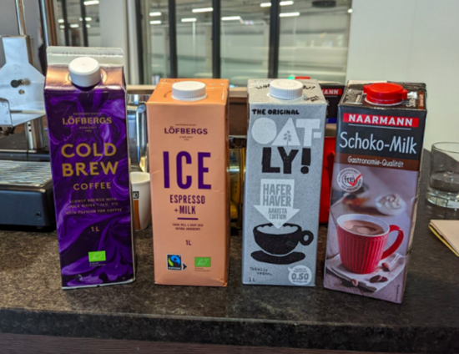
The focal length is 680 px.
Taking its longest dimension, the grey carton at pixel (282, 186) measures about 201 mm.
The white screw cap at pixel (189, 91) lies at roughly 639 mm from the camera.
To grasp the purple carton at pixel (89, 165), the gripper must open about 75 mm.
To grasp the grey carton at pixel (282, 186), the gripper must open about 72 mm.
Measured in 3D, the distance from the white screw cap at pixel (189, 91) to the purple carton at pixel (89, 165) is 122 mm.
Along its longest axis, the plastic bottle cap at pixel (385, 93) measures 42 mm.
